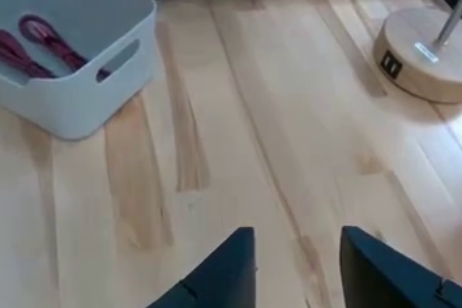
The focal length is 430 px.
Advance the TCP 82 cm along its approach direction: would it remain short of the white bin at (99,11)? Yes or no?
No
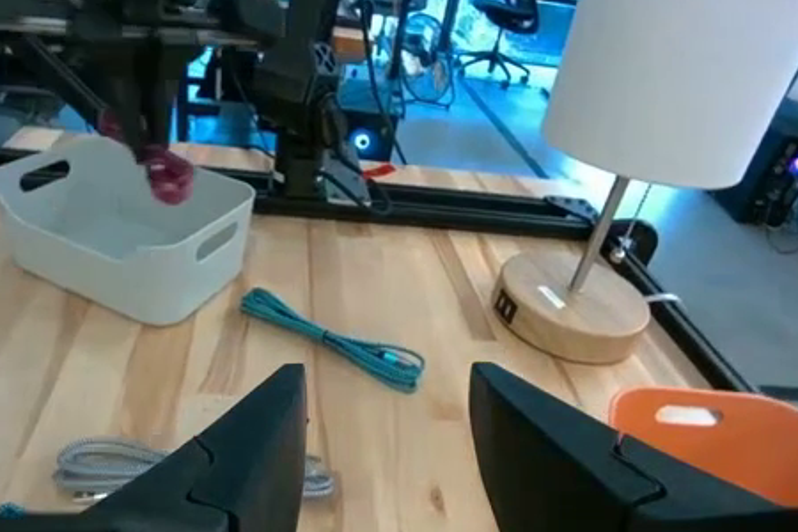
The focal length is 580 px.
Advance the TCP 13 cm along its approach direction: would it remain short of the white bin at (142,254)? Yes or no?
Yes
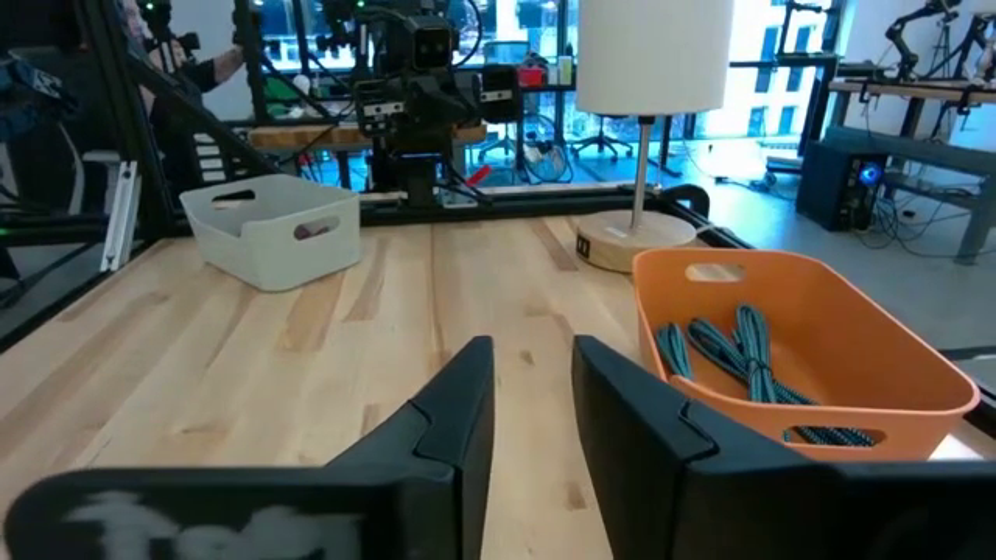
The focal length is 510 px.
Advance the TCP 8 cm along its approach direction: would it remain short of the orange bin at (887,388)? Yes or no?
Yes
